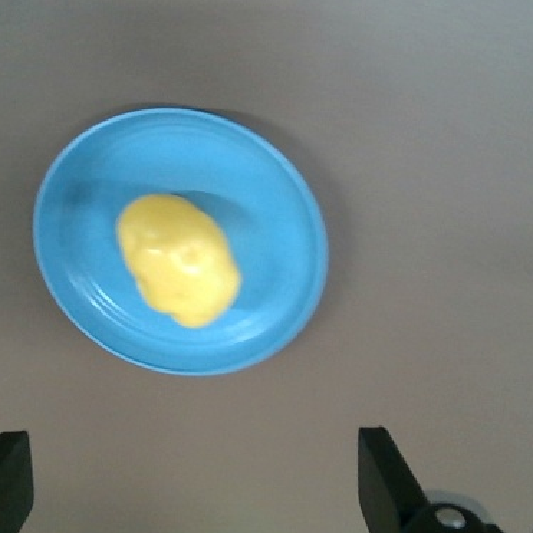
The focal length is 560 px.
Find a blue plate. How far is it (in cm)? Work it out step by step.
Position in the image: (194, 155)
Opposite edges: (46, 174), (313, 308)
Size in the image = sqrt((313 - 46)^2 + (308 - 174)^2) = 299 px
Real size: about 20.0 cm
Depth = focal length * real size / size in the image = 560 * 20.0 / 299 = 37.5 cm
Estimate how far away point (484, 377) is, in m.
0.405
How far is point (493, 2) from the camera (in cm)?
30.5
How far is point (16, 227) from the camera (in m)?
0.409
